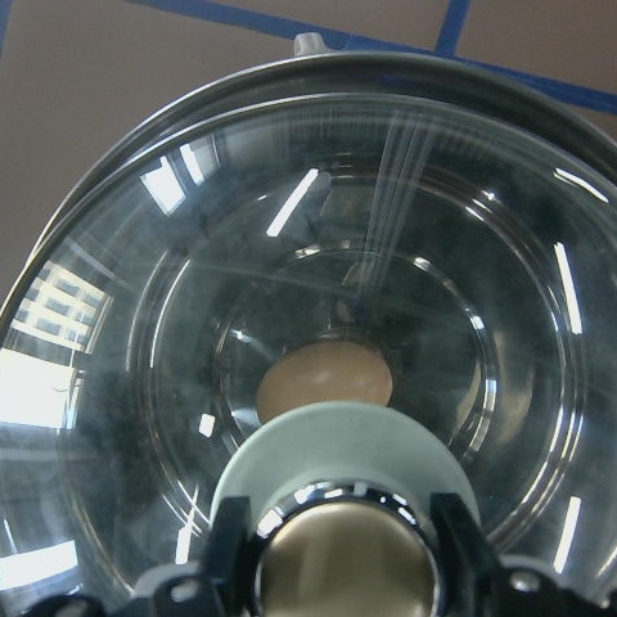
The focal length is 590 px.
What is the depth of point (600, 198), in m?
0.183
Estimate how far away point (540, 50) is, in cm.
30.2
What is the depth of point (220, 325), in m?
0.251
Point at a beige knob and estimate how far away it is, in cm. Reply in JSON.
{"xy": [343, 558], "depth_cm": 12.7}
